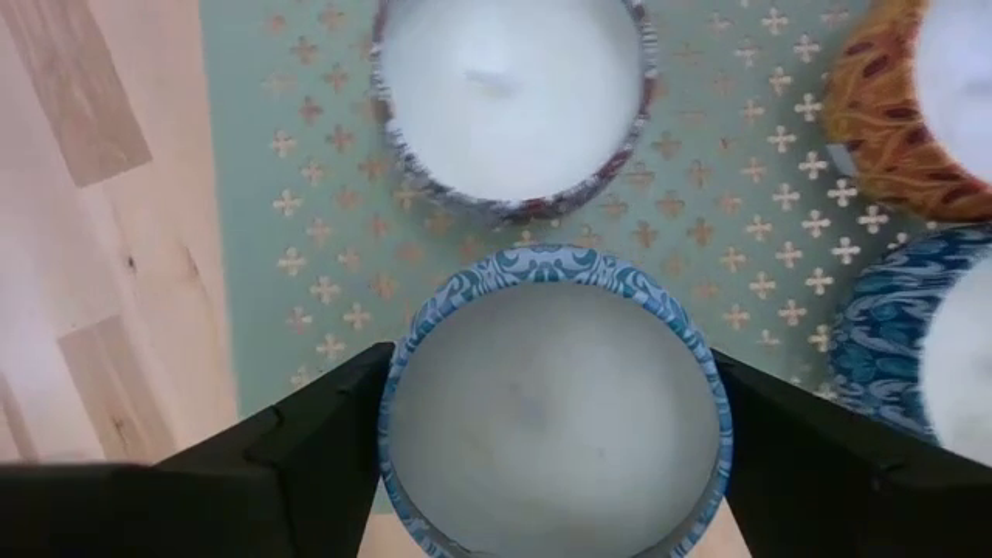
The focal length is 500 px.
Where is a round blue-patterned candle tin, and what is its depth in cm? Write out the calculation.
Location: (555, 433)
Edge pixels: (382, 401), (726, 401)
Apparent size = 726 − 382 = 344 px
Real size ≈ 5.4 cm
Distance from the camera = focal length × real size / apparent size = 500 × 5.4 / 344 = 7.8 cm
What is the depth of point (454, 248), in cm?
13.5
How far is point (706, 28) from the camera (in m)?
0.134
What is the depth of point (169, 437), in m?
0.289
